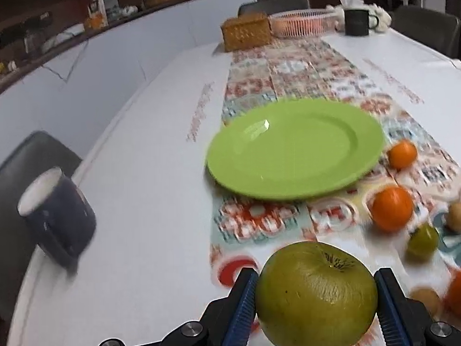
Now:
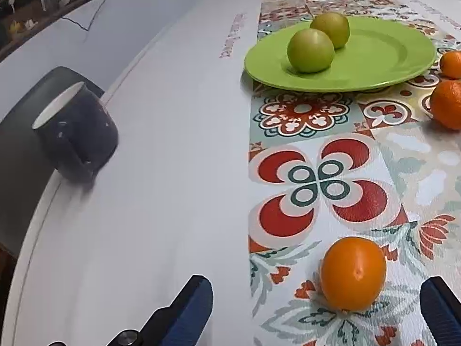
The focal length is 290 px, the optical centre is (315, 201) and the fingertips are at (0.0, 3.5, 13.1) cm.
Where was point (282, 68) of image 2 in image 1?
[239, 166]
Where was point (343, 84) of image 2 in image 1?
[293, 188]
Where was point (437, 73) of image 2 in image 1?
[385, 164]
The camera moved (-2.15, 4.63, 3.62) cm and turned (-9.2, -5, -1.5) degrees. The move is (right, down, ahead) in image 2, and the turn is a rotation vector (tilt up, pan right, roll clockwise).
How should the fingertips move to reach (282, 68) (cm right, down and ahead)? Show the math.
In image 1: (239, 166)
Lens distortion: too large to triangulate
Estimated depth ≈ 28.8 cm
Right of the camera ≈ -3.6 cm
Down from the camera ≈ -14.2 cm
From the fingertips = (right, down, depth) - fingertips = (-3.6, -14.2, 28.8) - (0.0, 3.5, 13.1) = (-3.6, -17.7, 15.7) cm
Would closing now pinch that exact spot? no
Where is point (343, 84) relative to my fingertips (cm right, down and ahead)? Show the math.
In image 1: (293, 188)
Lens distortion: too large to triangulate
Estimated depth ≈ 24.3 cm
Right of the camera ≈ 2.4 cm
Down from the camera ≈ -10.4 cm
From the fingertips = (right, down, depth) - fingertips = (2.4, -10.4, 24.3) - (0.0, 3.5, 13.1) = (2.4, -13.9, 11.2) cm
Would closing now pinch that exact spot? no
